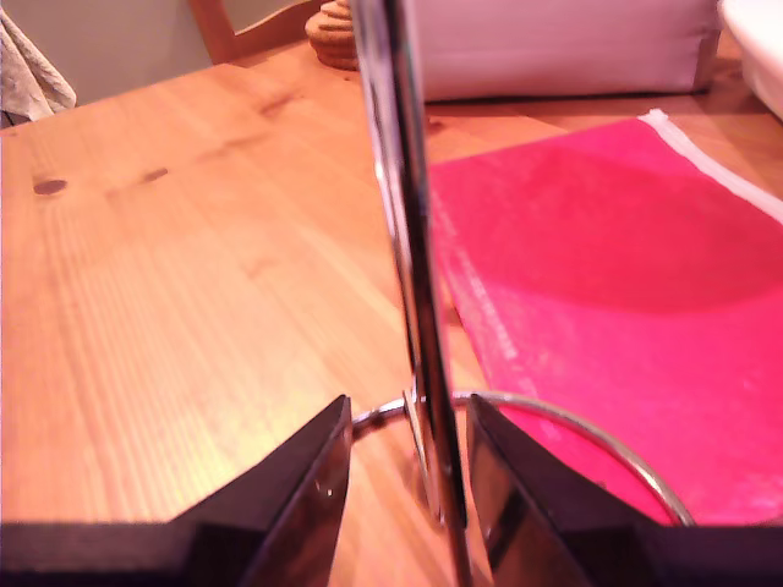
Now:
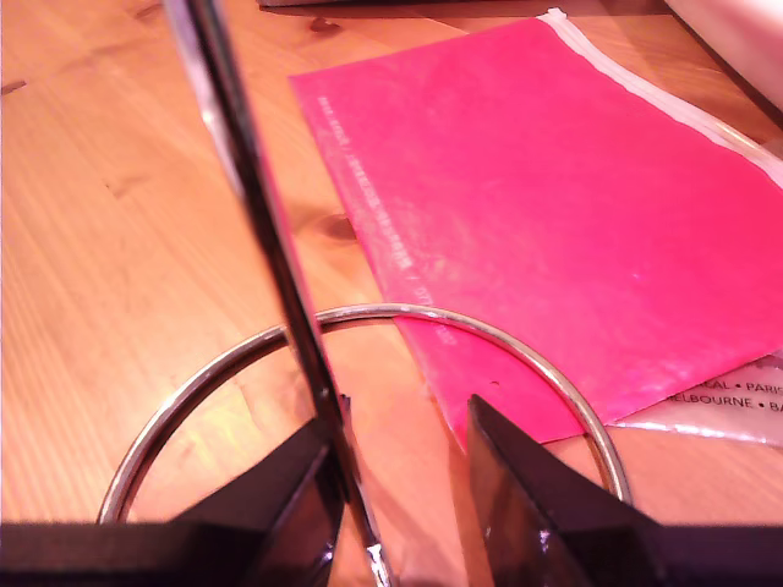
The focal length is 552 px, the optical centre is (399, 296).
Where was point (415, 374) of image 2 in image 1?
hidden
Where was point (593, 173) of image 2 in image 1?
[697, 274]
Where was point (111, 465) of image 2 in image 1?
hidden
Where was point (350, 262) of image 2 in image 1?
[458, 348]
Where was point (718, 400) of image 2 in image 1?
out of view
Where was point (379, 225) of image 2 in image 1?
[485, 315]
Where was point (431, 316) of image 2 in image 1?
[535, 408]
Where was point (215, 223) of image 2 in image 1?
[336, 307]
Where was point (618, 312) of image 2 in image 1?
[728, 420]
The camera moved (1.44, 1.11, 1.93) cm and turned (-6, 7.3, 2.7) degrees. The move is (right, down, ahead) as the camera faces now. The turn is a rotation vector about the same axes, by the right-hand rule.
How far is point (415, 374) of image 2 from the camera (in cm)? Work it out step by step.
Same point in image 1: hidden, so can't triangulate
Estimated depth ≈ 17.4 cm
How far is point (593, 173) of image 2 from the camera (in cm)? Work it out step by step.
Same point in image 1: (697, 274)
Lens distortion: small
Without the rotation = (697, 274) rotated by (6, -7.3, -2.7) degrees = (612, 207)
Parallax in y = 207 - 173 = 34 px
Pixels from centre = 207 - 296 = -89 px
Depth = (focal length * move down - pixels from centre * move ahead) / parallax = (552 * 1.11 - (-89) * 1.93) / 34 = (612.72 - (-171.77)) / 34 = 784.49 / 34 = 23.1 cm
